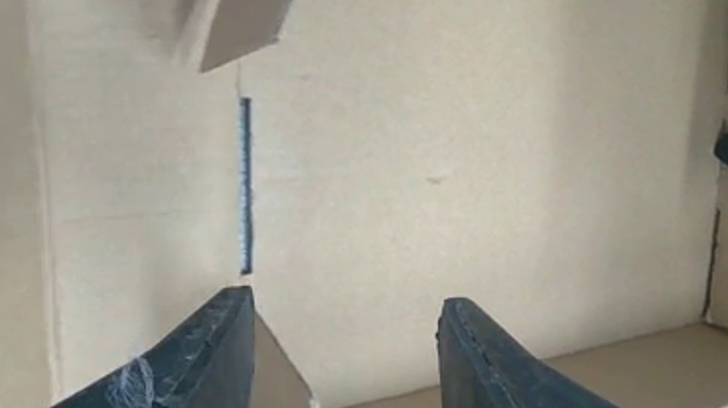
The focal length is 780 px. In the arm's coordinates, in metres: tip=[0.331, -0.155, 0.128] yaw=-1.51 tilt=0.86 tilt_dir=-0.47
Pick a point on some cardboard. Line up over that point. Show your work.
Cardboard: pixel (492, 52)
Going straight down, the gripper lands at: (158, 212)
Gap right in the picture ≈ 0.133 m
Gap up in the picture ≈ 0.054 m
Picture right, in the arm's axes = (cos(yaw), sin(yaw)) = (cos(-1.51), sin(-1.51)) = (0.061, -0.998)
Picture up, in the arm's axes = (-sin(yaw), cos(yaw)) = (0.998, 0.061)
Move = gap right · picture right + gap up · picture up = 0.133 · (0.061, -0.998) + 0.054 · (0.998, 0.061) = (0.062, -0.129) m
Target = tip + move = (0.331, -0.155) + (0.062, -0.129) = (0.393, -0.284) m
Distance to move = √(0.062² + (-0.129)²) = 0.143 m
Already lined up (within 0.02 m)? 0.143 ≥ 0.02, so no
